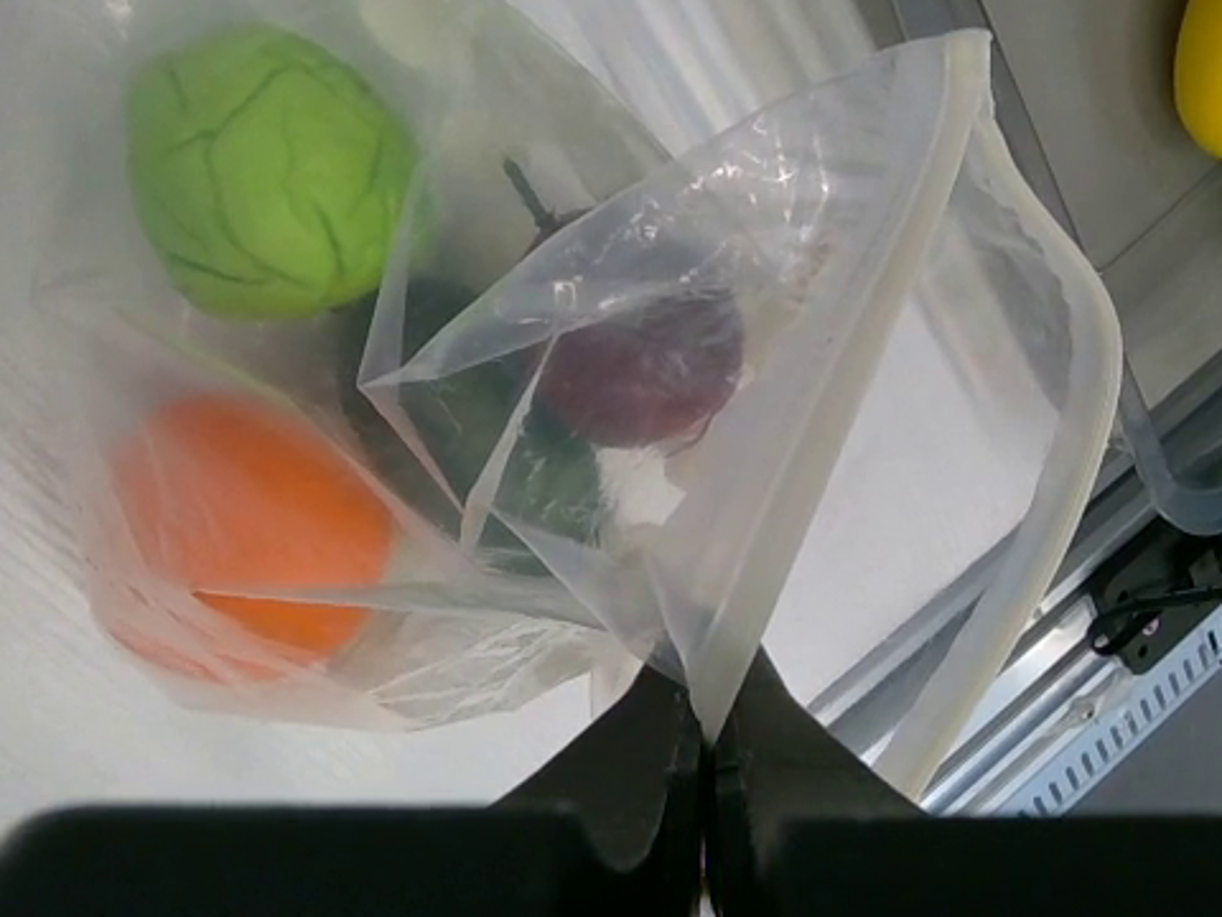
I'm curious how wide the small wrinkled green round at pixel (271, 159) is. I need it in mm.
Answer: 70 millimeters
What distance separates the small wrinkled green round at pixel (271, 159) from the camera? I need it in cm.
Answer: 25.4 centimeters
